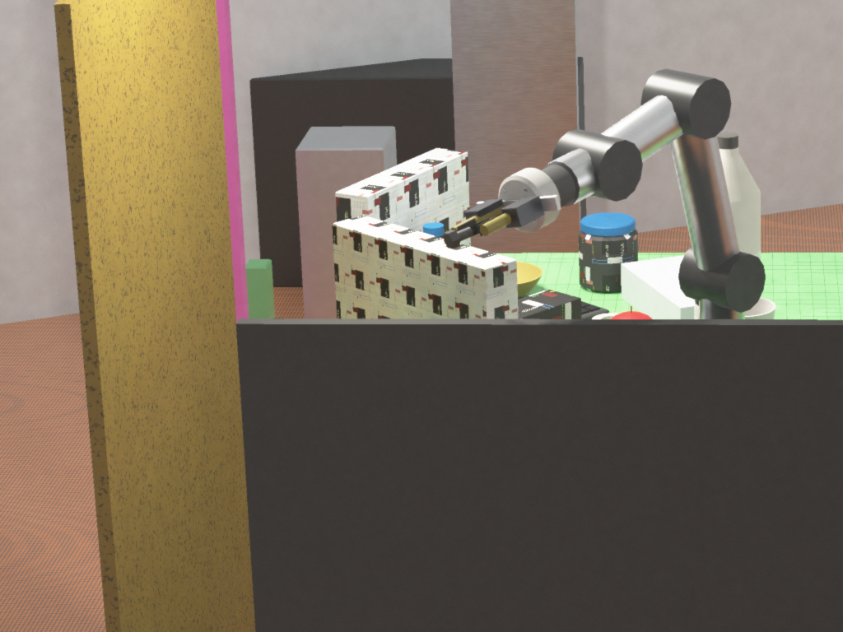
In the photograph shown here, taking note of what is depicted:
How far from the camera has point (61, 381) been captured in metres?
6.132

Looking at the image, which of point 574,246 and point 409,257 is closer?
point 409,257

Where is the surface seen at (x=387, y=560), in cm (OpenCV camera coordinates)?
(-4.1, 29.3, 314.2)

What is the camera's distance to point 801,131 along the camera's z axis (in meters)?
7.197

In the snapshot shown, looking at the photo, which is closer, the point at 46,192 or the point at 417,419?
the point at 417,419

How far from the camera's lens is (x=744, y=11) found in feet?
23.074

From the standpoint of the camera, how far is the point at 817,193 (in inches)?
286.23

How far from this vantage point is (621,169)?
310.1 centimetres

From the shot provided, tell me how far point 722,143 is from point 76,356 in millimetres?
3132

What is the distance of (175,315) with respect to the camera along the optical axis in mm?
3718

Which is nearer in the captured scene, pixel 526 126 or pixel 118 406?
pixel 118 406

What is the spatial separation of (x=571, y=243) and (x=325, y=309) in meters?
0.969

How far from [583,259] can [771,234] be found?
3288mm

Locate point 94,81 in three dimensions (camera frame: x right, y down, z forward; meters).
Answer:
(-0.406, -0.291, 3.260)

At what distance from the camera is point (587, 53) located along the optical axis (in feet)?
22.666

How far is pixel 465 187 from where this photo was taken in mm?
3885

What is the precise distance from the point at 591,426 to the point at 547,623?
0.258 metres
